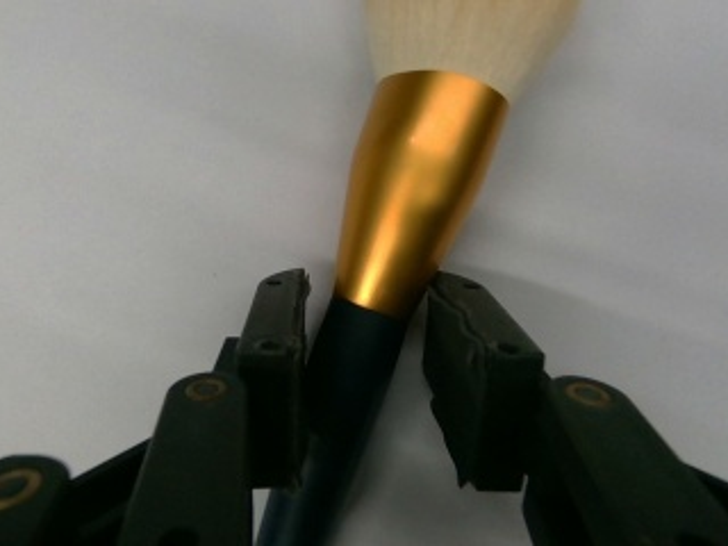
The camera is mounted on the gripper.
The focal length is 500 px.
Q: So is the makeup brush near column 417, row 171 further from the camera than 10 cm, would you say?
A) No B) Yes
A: A
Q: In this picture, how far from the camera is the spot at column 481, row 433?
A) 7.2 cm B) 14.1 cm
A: A
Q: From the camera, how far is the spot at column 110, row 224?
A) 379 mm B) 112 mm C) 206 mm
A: B
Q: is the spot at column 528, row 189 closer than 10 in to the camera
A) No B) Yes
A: B
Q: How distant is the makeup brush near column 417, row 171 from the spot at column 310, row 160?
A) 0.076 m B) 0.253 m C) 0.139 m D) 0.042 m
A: D
